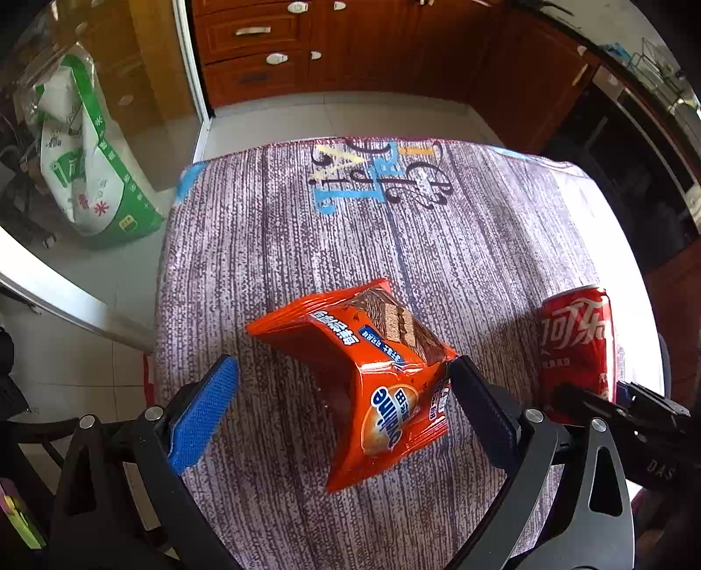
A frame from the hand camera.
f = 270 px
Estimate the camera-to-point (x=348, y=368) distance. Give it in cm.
9.8
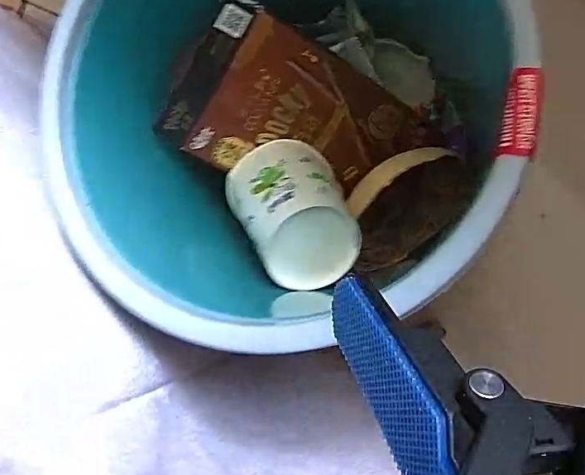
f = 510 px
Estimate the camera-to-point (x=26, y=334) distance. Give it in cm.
17.7
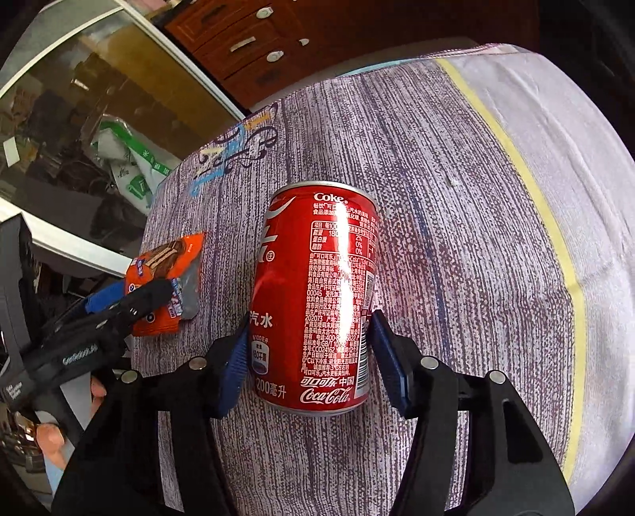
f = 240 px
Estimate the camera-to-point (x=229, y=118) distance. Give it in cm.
102.6
